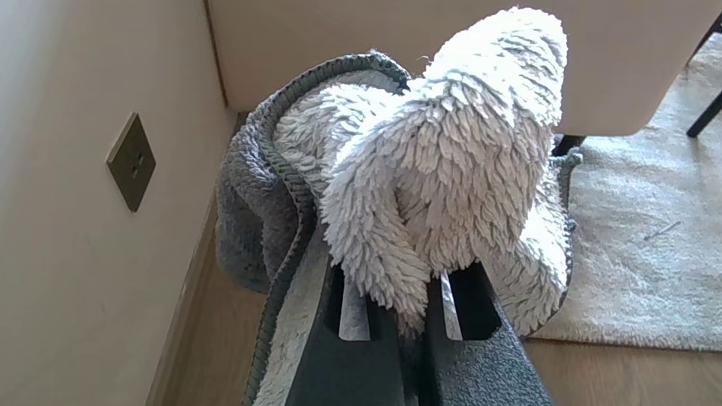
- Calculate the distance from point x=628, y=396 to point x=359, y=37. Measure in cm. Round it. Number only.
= 74
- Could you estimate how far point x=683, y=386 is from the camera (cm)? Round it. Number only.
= 78
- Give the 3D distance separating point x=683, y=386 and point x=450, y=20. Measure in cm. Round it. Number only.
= 72
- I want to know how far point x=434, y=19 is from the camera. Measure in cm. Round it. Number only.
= 78
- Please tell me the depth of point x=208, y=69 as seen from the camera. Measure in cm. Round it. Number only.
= 80
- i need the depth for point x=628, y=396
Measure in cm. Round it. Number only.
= 76
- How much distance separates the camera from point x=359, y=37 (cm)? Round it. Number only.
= 80
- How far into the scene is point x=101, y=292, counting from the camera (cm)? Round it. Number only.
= 49
